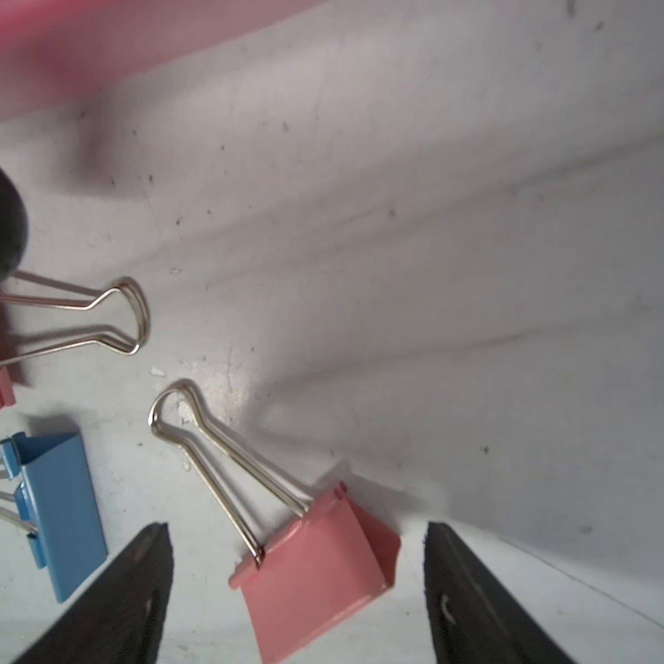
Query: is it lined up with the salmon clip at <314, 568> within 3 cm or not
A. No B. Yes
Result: B
